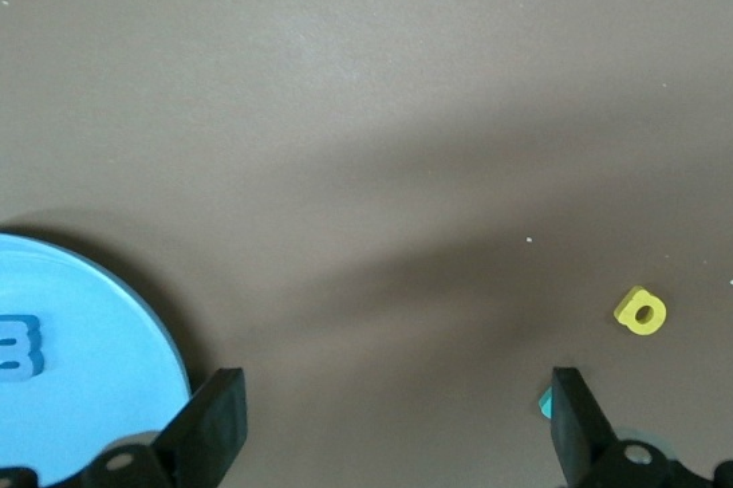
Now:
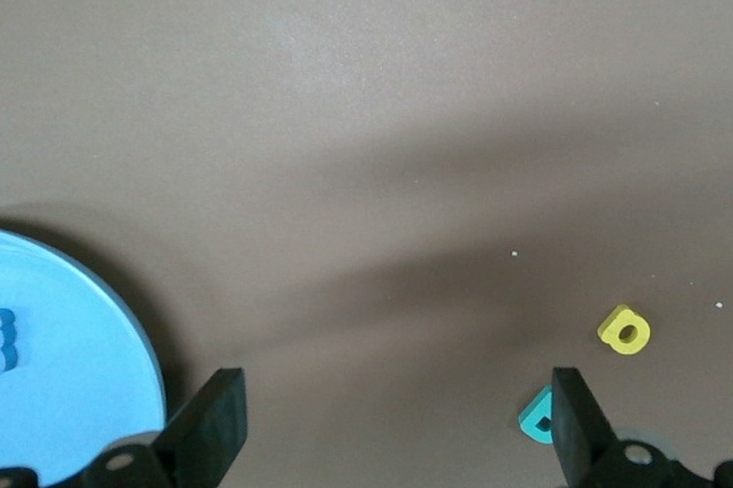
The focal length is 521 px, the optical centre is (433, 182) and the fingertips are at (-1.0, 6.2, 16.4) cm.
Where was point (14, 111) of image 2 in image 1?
[30, 119]
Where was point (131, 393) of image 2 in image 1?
[158, 393]
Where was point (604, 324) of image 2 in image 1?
[620, 306]
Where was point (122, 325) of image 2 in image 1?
[146, 326]
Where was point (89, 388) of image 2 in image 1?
[116, 390]
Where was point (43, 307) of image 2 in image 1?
[67, 312]
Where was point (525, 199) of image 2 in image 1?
[536, 185]
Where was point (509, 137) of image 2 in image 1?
[519, 125]
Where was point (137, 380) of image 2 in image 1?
[163, 380]
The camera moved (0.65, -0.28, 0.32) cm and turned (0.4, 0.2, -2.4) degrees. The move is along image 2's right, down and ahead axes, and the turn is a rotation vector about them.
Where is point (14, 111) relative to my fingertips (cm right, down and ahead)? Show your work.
Match in image 1: (30, 119)
Lens distortion: small, but there's too little parallax to triangulate reliably
Depth by eye ≈ 26.8 cm
Right of the camera ≈ -21.8 cm
Down from the camera ≈ -3.7 cm
Offset = (right, down, depth) - fingertips = (-21.8, -3.7, 26.8) - (-1.0, 6.2, 16.4) = (-20.8, -9.9, 10.4) cm
Would the fingertips close on that exact spot? no
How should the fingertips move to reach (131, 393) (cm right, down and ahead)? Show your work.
Match in image 1: (158, 393)
Lens distortion: small
Corrected for the turn = (158, 393) rotated by (-0.4, -0.2, 2.4) degrees = (146, 386)
Shift in x = 146 - 131 = 15 px
Pixels from centre = 146 - 433 = -287 px
Depth = (focal length × move right - pixels from centre × move ahead) / shift = (521 × 0.65 - (-287) × 0.32) / 15 = (338.65 - (-91.84)) / 15 = 430.49 / 15 = 28.7 cm
Right of the camera ≈ -16.8 cm
Down from the camera ≈ 11.7 cm
Offset = (right, down, depth) - fingertips = (-16.8, 11.7, 28.7) - (-1.0, 6.2, 16.4) = (-15.8, 5.5, 12.3) cm
Would the fingertips close on that exact spot? no
